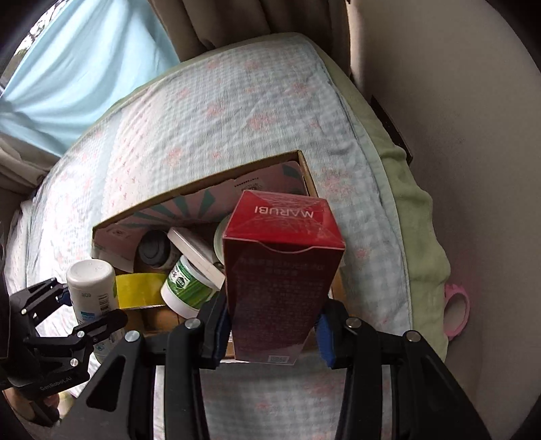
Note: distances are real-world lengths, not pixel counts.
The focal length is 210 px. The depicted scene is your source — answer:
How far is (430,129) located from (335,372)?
486 mm

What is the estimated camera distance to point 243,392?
0.22 m

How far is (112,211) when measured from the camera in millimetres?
360

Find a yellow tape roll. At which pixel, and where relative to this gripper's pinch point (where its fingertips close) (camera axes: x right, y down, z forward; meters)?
(141, 290), offset (-0.160, 0.036, 0.082)

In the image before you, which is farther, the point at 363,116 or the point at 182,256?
the point at 363,116

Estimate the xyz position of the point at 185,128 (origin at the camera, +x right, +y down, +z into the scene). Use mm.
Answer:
(-172, -208, 356)

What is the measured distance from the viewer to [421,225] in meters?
0.24

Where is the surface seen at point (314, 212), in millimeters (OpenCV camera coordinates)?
(18, -8, 87)

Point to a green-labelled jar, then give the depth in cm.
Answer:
(187,286), 21.3 cm

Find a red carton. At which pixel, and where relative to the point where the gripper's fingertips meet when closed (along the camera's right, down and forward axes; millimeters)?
(282, 271), offset (3, -22, -55)

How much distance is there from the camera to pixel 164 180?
33.5 centimetres

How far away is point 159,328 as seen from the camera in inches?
10.83

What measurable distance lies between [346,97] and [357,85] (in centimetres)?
41.9

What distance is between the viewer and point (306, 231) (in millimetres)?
74

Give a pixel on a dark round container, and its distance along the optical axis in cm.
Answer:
(153,250), 25.3 cm

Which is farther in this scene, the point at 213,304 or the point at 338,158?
the point at 338,158

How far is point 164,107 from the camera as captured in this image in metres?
0.40

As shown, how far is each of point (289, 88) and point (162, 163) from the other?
0.28 m

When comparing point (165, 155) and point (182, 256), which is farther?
point (165, 155)

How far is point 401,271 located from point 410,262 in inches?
1.03

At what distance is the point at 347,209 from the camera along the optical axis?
0.837 ft
